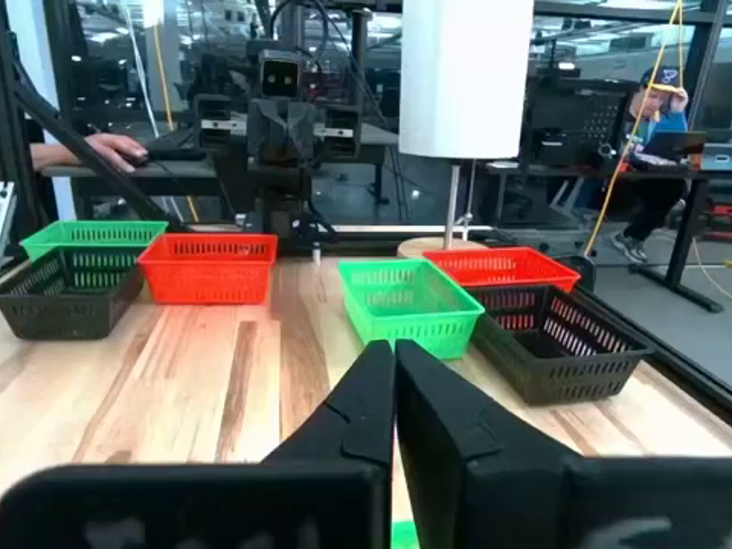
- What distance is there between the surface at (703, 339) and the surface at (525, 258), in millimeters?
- 2435 mm
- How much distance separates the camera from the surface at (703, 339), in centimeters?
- 254.2 cm
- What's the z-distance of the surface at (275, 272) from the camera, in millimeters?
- 688 mm
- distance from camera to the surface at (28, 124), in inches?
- 25.6 in
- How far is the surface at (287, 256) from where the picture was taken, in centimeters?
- 75.2 cm
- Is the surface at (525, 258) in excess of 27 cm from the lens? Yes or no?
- Yes
